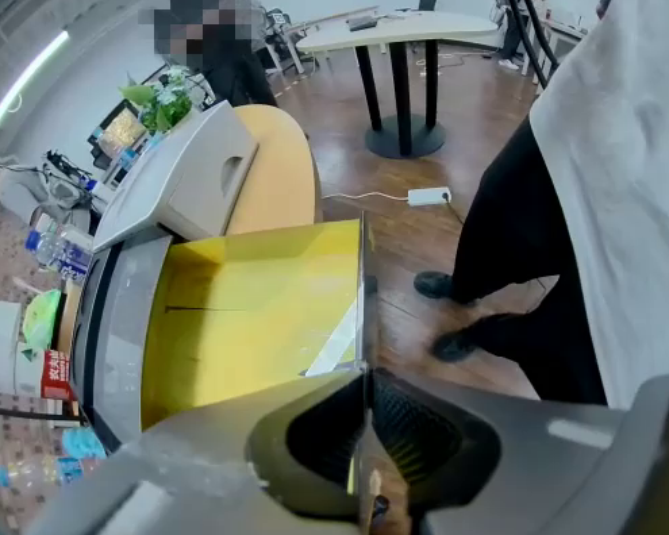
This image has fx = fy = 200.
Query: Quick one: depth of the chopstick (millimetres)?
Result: Chopstick not found.
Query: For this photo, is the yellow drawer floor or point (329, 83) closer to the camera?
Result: yellow drawer floor
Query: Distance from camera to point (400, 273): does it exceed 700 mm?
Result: Yes.
